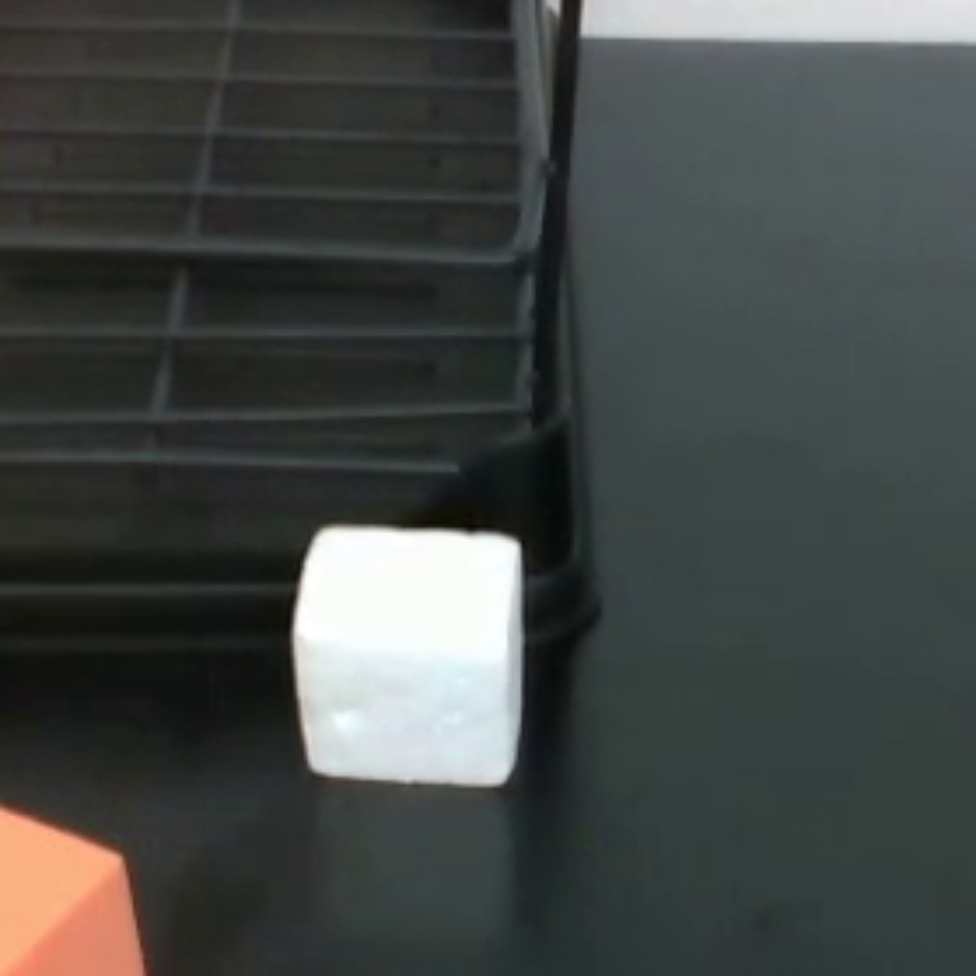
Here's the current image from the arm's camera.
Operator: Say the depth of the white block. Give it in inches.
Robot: 13.4 in
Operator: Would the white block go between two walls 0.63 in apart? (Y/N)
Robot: N
